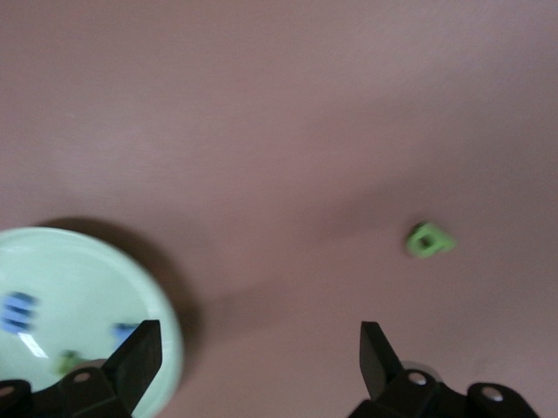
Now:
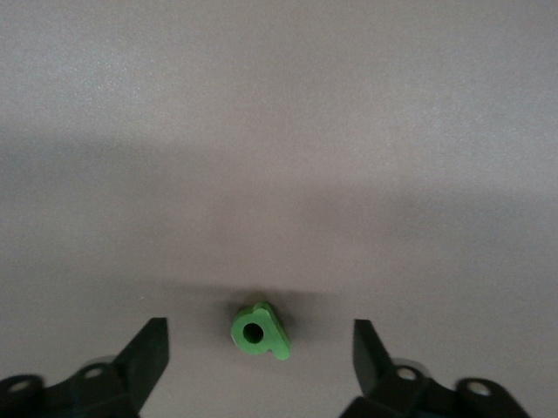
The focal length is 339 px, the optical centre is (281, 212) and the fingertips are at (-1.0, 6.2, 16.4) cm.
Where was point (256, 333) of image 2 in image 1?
[427, 242]
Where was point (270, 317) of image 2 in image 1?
[434, 226]
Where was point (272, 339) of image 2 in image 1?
[440, 240]
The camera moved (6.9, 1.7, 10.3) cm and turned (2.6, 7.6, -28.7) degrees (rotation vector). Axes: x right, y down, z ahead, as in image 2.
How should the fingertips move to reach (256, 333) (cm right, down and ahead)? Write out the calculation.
In image 1: (427, 242)
Lens distortion: small
Corrected for the turn = (427, 242) rotated by (-2.6, -7.6, 28.7) degrees = (345, 309)
Disparity in x = 345 - 256 = 89 px
Pixels from centre = 345 - 281 = 64 px
Depth = (focal length · move right - pixels from centre · move ahead) / disparity = (339 · 6.9 - 64 · 10.3) / 89 = (2339.1 - 659.2) / 89 = 1679.9 / 89 = 18.9 cm
Right of the camera = (x - centre x) · depth / focal length = (256 - 281) · 18.9 / 339 = -1.4 cm
Down from the camera = (y - centre y) · depth / focal length = (333 - 212) · 18.9 / 339 = 6.7 cm
Offset = (right, down, depth) - fingertips = (-1.4, 6.7, 18.9) - (-1.0, 6.2, 16.4) = (-0.4, 0.5, 2.5) cm
Would closing now pinch that exact spot? no
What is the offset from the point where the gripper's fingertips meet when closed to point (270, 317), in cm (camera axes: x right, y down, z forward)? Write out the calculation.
In image 1: (434, 226)
Lens distortion: small
Corrected for the turn = (434, 226) rotated by (-2.6, -7.6, 28.7) degrees = (358, 298)
Disparity in x = 358 - 270 = 88 px
Pixels from centre = 358 - 281 = 77 px
Depth = (focal length · move right - pixels from centre · move ahead) / disparity = (339 · 6.9 - 77 · 10.3) / 88 = (2339.1 - 793.1) / 88 = 1546 / 88 = 17.6 cm
Right of the camera = (x - centre x) · depth / focal length = (270 - 281) · 17.6 / 339 = -0.6 cm
Down from the camera = (y - centre y) · depth / focal length = (317 - 212) · 17.6 / 339 = 5.5 cm
Offset = (right, down, depth) - fingertips = (-0.6, 5.5, 17.6) - (-1.0, 6.2, 16.4) = (0.4, -0.7, 1.2) cm
Would closing now pinch that exact spot? maybe
